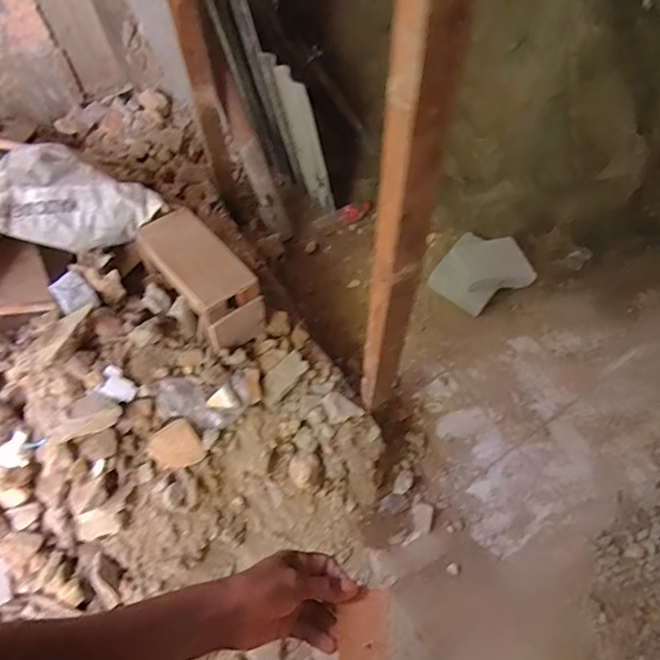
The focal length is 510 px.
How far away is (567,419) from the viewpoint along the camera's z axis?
1481mm

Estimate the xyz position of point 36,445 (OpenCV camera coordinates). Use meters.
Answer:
(-0.646, 0.255, 1.127)

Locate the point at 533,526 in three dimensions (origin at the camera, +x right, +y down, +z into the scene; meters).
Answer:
(0.532, 0.514, 1.335)

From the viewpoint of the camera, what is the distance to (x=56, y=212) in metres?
1.199

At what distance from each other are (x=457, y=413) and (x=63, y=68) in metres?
1.976

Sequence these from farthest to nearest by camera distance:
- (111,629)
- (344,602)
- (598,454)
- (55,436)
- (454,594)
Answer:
(598,454) → (454,594) → (55,436) → (344,602) → (111,629)

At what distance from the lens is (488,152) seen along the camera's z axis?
1650mm

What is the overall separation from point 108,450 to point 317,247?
0.971 m

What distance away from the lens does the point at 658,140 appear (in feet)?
5.503

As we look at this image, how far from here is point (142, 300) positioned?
1312 mm

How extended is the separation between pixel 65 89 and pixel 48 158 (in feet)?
3.328

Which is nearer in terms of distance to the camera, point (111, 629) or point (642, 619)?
point (111, 629)

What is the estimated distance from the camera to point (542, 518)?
134.7 centimetres

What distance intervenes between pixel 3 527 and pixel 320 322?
97.3 cm

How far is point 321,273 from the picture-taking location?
1747 millimetres

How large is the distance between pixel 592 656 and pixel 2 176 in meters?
1.765

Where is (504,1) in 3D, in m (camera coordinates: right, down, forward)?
(0.518, -0.979, 1.521)

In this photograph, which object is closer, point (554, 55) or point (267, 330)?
point (267, 330)

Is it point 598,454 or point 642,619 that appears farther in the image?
point 598,454

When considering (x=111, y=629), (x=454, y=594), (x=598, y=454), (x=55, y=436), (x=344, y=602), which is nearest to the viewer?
(x=111, y=629)

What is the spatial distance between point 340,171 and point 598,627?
1.508 m

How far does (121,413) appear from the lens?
3.726ft

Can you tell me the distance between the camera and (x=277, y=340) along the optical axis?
135.9 centimetres
